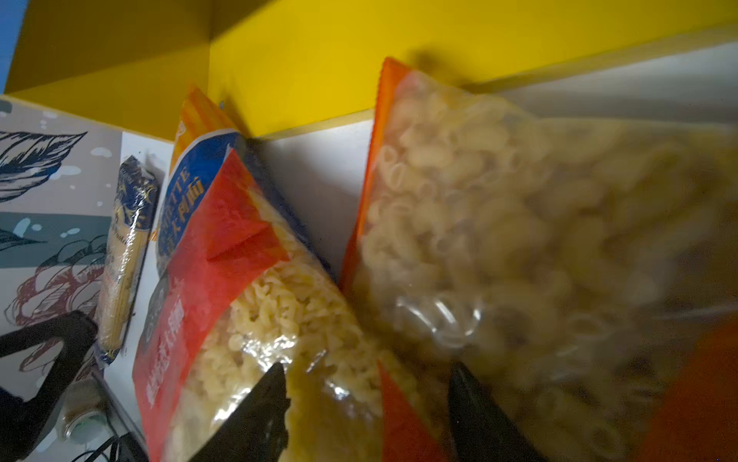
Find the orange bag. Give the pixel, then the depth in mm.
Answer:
[519,223], 84 mm

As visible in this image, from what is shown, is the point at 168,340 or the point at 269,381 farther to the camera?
the point at 168,340

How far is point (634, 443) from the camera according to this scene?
6.9cm

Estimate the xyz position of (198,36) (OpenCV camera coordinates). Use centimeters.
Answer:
(-16.6, -17.4, 25.3)

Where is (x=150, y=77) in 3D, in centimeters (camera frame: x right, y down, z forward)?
(-18.8, -12.1, 22.5)

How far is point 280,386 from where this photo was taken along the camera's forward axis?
3.36 inches

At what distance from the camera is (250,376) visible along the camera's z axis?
0.318ft

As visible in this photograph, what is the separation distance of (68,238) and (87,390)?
25.3 centimetres

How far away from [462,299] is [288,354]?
6.5 cm

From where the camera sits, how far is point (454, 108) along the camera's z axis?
0.333 feet

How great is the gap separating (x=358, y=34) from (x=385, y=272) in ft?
0.451

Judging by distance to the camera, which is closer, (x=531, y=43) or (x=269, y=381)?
(x=269, y=381)

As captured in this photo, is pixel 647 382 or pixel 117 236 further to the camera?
pixel 117 236

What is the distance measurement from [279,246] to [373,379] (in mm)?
67

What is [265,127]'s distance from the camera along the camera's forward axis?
21.1 cm

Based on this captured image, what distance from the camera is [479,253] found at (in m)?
0.090

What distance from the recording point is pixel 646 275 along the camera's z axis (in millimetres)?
68

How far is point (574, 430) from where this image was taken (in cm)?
7.5
